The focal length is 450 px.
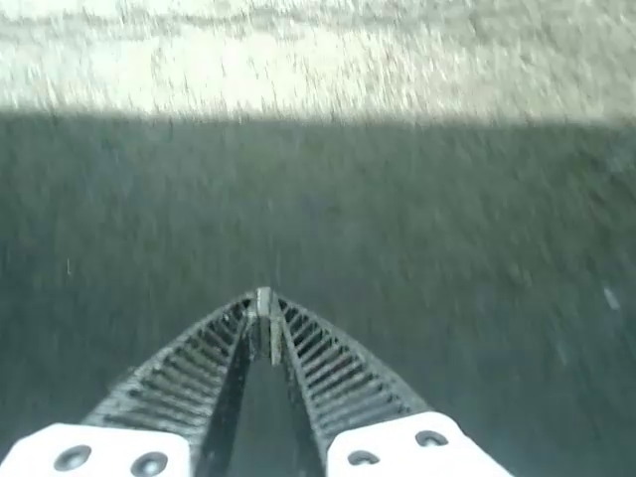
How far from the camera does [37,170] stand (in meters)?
0.199

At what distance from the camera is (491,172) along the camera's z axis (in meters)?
0.188

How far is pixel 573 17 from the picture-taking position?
0.193 meters

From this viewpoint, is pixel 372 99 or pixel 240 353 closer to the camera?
pixel 240 353

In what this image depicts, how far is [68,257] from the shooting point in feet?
0.638

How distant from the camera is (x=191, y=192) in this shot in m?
0.194

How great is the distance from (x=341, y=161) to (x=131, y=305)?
0.107 meters

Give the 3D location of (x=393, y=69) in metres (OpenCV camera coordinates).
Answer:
(0.037, -0.070, 0.196)

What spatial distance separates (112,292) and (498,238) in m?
0.162

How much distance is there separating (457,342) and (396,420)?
110 millimetres

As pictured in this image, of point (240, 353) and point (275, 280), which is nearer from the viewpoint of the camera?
point (240, 353)

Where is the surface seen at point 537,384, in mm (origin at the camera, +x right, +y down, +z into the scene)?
(89, 59, 175)

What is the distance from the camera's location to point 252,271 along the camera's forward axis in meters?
0.189

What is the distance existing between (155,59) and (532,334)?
19.6cm

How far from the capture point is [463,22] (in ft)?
0.644

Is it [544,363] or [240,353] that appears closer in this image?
[240,353]

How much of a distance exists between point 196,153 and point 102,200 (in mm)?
45

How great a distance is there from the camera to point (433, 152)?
19.1 centimetres

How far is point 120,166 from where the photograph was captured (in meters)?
0.197

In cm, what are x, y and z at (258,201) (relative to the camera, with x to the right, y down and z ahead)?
(-2.1, -1.3, 19.3)

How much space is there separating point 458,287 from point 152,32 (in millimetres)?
173
